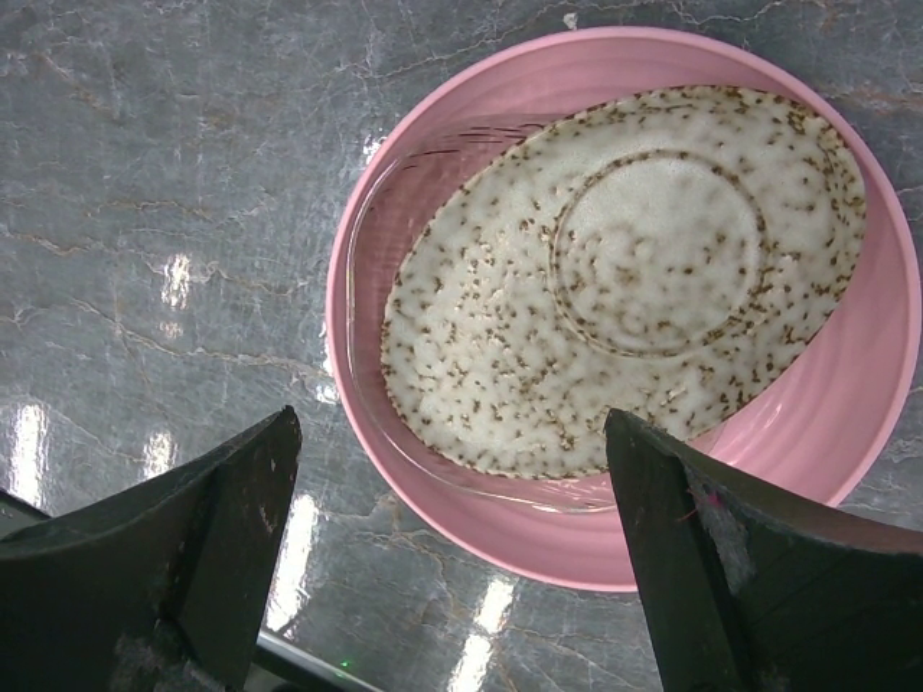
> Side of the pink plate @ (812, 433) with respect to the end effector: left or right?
right
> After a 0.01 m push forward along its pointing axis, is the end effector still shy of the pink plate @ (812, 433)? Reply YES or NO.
YES
